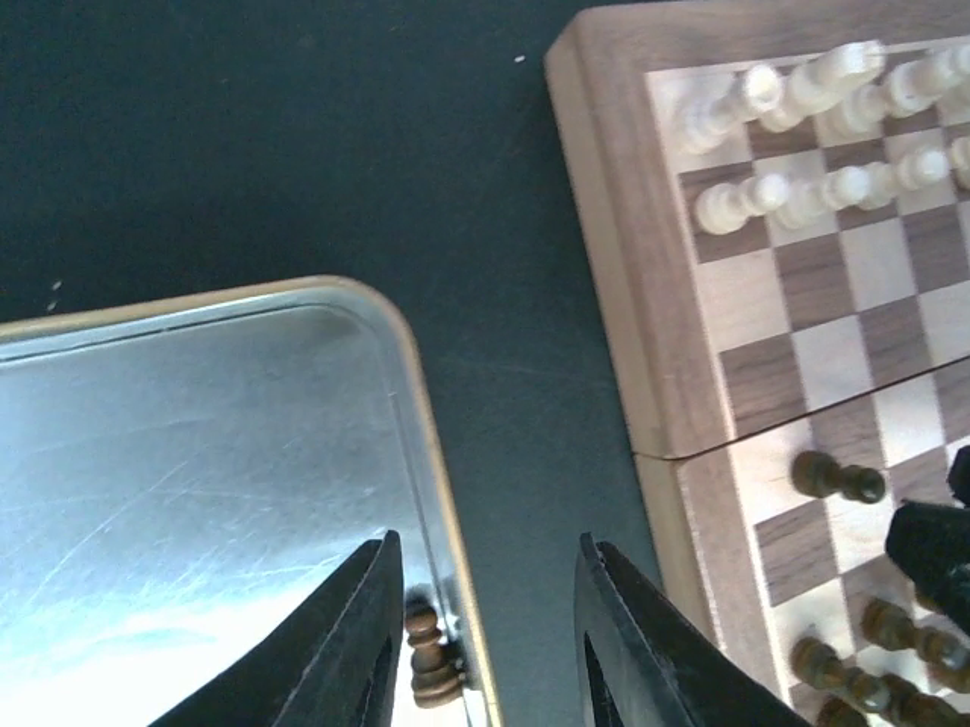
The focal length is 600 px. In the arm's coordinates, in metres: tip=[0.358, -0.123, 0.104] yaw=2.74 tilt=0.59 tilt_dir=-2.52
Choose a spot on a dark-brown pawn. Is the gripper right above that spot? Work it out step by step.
Dark-brown pawn: pixel (820, 476)
Spot straight below the gripper: (435, 523)
Offset right in the picture ≈ 0.134 m
Offset up in the picture ≈ 0.002 m
Picture right, in the arm's axes = (cos(yaw), sin(yaw)) = (cos(2.74), sin(2.74)) = (-0.920, 0.391)
Picture up, in the arm's axes = (-sin(yaw), cos(yaw)) = (-0.391, -0.920)
Move = offset right × picture right + offset up × picture up = 0.134 × (-0.920, 0.391) + 0.002 × (-0.391, -0.920) = (-0.124, 0.051) m
New position = tip + move = (0.358, -0.123) + (-0.124, 0.051) = (0.234, -0.072) m
Length of the move = √((-0.124)² + 0.051²) = 0.134 m
Lined up (within 0.02 m)? 0.134 ≥ 0.02, so no
